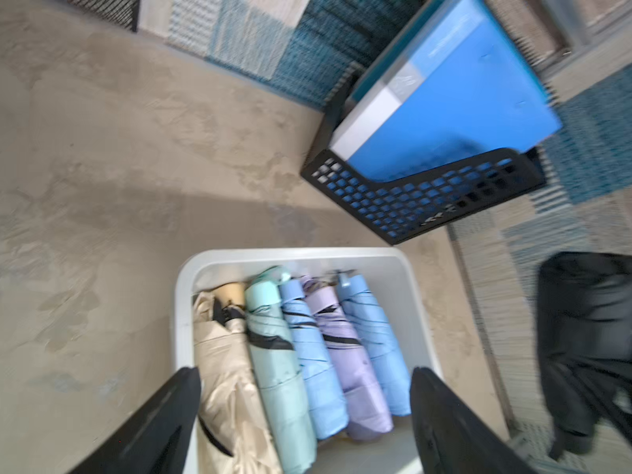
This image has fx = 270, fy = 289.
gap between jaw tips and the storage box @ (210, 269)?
15.6 centimetres.

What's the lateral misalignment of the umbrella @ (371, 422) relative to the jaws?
7.0 centimetres to the right.

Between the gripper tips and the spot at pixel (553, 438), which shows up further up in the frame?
The gripper tips.

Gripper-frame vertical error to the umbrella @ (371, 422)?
21.7 centimetres down.

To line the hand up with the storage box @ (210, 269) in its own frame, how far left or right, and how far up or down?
8.2 centimetres to the left and 4.2 centimetres down.

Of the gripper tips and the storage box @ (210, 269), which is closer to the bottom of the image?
The gripper tips.

